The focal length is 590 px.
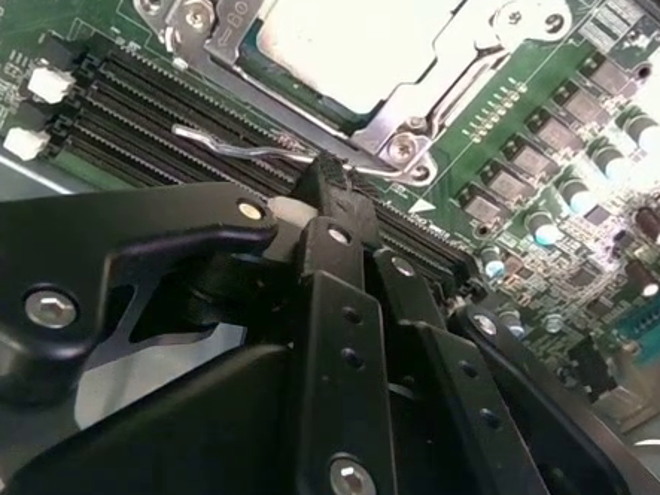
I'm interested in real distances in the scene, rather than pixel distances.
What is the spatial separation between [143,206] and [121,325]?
0.063 feet

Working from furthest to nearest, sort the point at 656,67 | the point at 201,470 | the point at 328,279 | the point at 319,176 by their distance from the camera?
the point at 656,67, the point at 319,176, the point at 328,279, the point at 201,470

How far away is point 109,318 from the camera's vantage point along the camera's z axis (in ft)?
0.29

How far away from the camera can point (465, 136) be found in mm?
181

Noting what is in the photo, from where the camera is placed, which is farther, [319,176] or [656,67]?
[656,67]

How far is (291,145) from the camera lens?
0.18 meters

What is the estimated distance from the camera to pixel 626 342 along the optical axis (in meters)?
0.23

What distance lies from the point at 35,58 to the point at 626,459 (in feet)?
0.56

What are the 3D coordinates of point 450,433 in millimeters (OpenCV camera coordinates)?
(16, 25, 82)

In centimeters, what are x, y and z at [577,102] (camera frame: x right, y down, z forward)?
(6.9, -4.1, 16.8)

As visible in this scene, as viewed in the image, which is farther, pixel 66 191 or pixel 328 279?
pixel 66 191

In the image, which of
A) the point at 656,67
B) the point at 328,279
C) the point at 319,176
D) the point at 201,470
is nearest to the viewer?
the point at 201,470

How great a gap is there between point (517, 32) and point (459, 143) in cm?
3.7

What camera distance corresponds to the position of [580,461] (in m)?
0.10

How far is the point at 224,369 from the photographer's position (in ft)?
0.26

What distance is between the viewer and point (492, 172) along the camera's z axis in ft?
0.60

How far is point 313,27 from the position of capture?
0.500 feet

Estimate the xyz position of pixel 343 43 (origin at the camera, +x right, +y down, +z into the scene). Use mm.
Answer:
(4, -54, 156)

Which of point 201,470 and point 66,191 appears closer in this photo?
point 201,470

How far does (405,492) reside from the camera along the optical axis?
7.5cm

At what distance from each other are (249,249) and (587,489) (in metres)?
0.07

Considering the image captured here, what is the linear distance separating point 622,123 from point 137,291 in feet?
0.50

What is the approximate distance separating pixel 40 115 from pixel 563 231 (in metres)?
0.17
